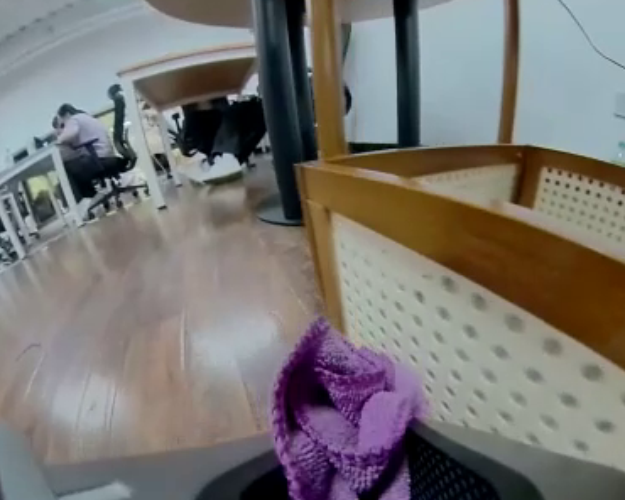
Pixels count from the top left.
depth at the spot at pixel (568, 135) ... 24.0 inches.
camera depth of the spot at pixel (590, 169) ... 6.4 inches.
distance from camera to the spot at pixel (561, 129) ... 24.7 inches.
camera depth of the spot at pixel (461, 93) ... 39.6 inches.
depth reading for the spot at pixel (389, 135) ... 61.7 inches.
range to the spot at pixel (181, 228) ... 33.3 inches.
